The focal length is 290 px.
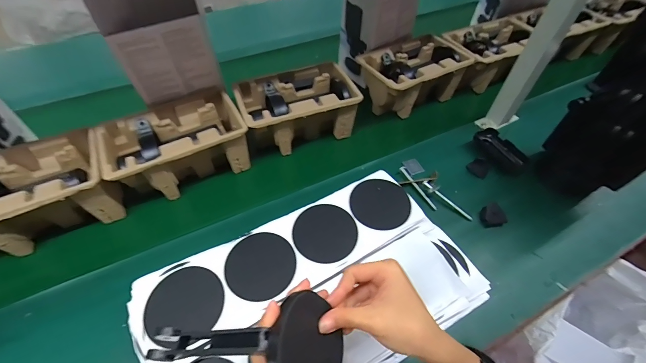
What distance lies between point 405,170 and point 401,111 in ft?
0.578

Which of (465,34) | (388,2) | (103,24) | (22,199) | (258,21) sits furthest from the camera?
(258,21)

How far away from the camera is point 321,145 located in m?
0.663

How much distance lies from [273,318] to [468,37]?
0.771 m

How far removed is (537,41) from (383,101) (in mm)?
286

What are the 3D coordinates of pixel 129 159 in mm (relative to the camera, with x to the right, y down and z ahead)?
(-298, -34, 455)

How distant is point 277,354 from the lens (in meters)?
0.210

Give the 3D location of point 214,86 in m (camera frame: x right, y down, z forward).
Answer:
(-0.209, -0.184, 0.567)

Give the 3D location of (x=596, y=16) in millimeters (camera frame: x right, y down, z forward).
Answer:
(711, -430, 767)

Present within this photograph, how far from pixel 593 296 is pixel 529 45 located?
69.3 centimetres

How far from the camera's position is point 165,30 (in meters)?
0.486

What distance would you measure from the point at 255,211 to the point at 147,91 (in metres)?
0.290

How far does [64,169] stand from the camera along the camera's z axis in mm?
478

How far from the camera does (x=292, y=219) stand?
17.53 inches

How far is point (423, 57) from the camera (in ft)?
2.269

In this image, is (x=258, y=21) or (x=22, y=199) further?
(x=258, y=21)

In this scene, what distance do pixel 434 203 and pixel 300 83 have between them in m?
0.363

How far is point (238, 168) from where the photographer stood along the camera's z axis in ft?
1.861

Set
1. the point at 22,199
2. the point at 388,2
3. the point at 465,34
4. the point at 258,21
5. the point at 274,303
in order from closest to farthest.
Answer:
the point at 274,303 → the point at 22,199 → the point at 388,2 → the point at 465,34 → the point at 258,21

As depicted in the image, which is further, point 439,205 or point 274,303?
point 439,205

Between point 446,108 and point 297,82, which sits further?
point 446,108

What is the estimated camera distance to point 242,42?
58.24 inches

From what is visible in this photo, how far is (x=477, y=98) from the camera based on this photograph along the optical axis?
0.740m
